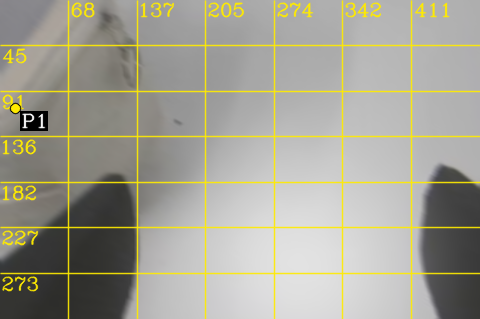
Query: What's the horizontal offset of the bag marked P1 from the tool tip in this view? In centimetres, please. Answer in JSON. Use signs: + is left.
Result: {"left_cm": 11.5}
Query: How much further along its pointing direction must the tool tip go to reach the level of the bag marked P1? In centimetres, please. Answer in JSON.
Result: {"result_cm": 13.5}
